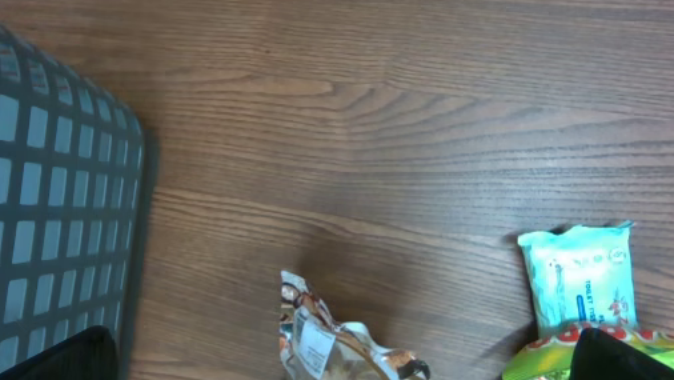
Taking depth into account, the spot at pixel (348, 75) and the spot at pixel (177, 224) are 8.6 inches apart.
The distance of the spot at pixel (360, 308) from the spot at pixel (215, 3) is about 12.9 inches.
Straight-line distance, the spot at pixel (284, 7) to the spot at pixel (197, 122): 5.5 inches.
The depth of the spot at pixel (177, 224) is 16.6 inches.
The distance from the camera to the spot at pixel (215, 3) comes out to 17.0 inches.
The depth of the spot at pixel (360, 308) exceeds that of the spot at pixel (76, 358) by 12.1 inches.
